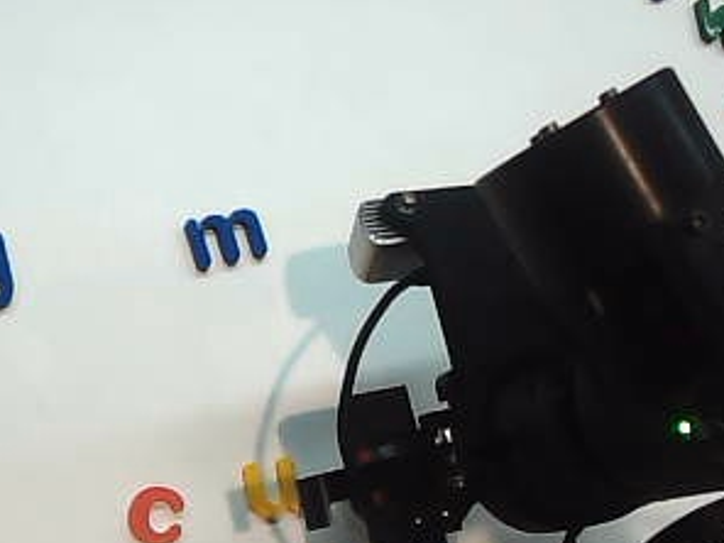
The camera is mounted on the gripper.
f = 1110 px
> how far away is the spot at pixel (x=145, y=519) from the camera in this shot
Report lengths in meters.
Estimated at 0.437 meters.
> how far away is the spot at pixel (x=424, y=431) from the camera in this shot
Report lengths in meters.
Estimated at 0.382 meters.
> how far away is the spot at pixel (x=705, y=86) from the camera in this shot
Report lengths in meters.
Estimated at 0.609 meters.
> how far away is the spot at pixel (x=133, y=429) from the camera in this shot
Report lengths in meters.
Estimated at 0.448 meters.
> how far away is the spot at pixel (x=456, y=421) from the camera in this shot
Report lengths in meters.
Estimated at 0.382 meters.
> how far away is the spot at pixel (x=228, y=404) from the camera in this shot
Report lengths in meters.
Estimated at 0.465 meters.
